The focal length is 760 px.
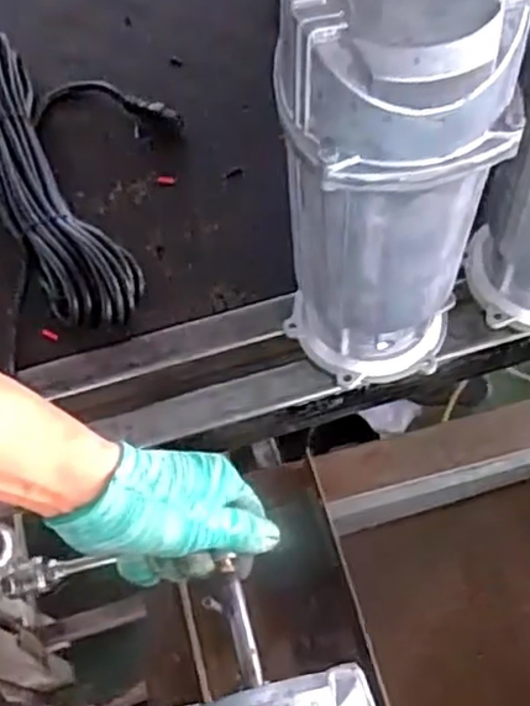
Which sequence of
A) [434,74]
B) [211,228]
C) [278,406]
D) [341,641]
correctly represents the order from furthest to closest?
[211,228] > [278,406] > [341,641] > [434,74]

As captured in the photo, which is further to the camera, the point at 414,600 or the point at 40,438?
the point at 414,600

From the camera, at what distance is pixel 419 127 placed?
0.396 metres

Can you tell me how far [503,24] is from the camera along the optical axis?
15.28 inches

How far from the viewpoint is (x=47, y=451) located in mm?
418

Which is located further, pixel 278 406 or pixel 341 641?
pixel 278 406

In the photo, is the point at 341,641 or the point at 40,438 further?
the point at 341,641

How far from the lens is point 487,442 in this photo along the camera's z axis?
582 millimetres

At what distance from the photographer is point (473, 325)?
632 millimetres

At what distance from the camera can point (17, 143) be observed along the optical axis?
0.732 meters

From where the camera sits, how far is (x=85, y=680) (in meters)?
1.269

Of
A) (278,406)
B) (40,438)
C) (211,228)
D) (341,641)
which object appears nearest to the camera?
(40,438)

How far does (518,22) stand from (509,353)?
1.037 ft

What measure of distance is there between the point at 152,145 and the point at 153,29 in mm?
163

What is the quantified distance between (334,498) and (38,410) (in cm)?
24.6

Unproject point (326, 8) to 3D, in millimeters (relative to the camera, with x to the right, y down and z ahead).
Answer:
(31, -162, 388)

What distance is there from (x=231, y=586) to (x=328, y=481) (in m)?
0.144

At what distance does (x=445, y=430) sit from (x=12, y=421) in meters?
0.329

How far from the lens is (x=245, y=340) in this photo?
2.104ft

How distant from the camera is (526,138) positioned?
0.490 metres

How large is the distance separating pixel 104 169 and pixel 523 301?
416mm

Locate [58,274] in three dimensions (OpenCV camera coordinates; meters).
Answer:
(-0.169, -0.060, 0.641)

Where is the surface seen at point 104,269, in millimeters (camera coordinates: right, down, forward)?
(-130, -64, 637)
